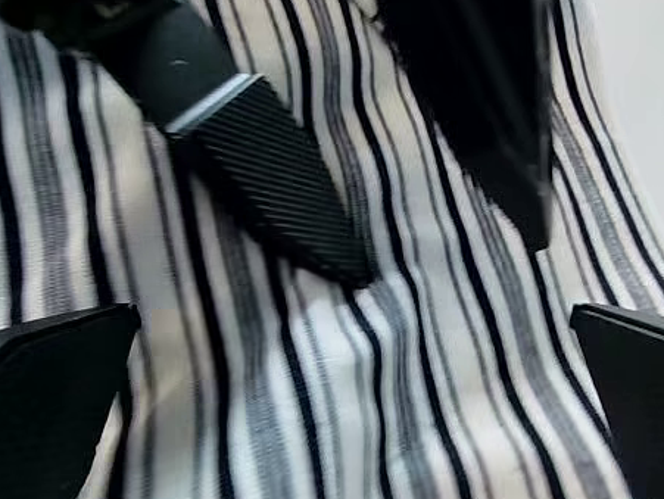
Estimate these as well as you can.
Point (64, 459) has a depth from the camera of 75 mm.
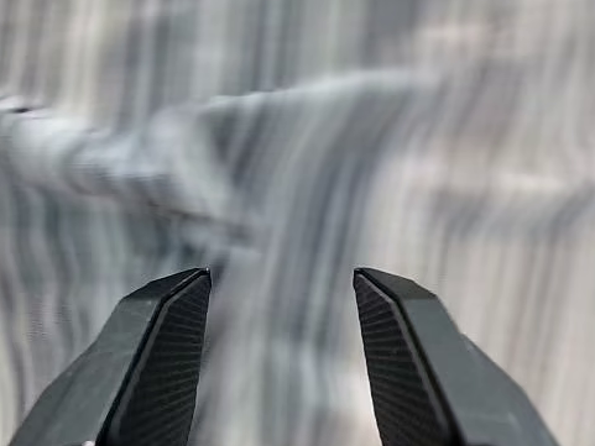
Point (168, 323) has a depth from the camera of 70 mm.
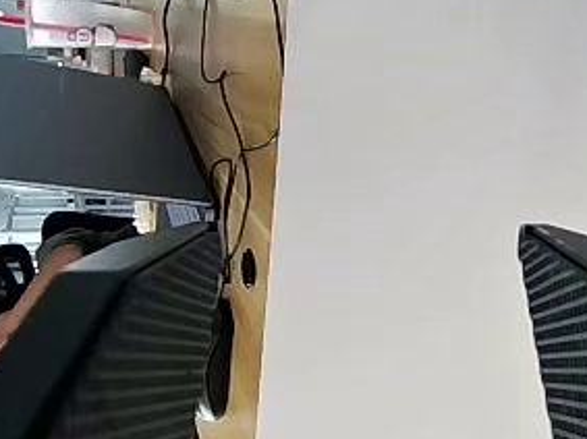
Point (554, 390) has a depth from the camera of 85 mm.
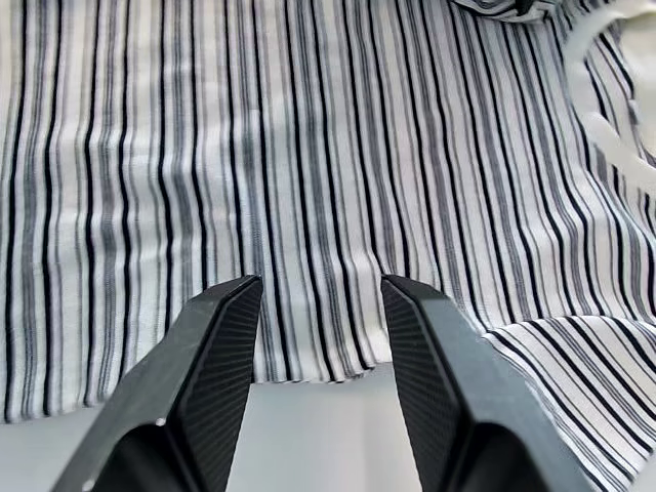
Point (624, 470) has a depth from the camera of 152 mm.
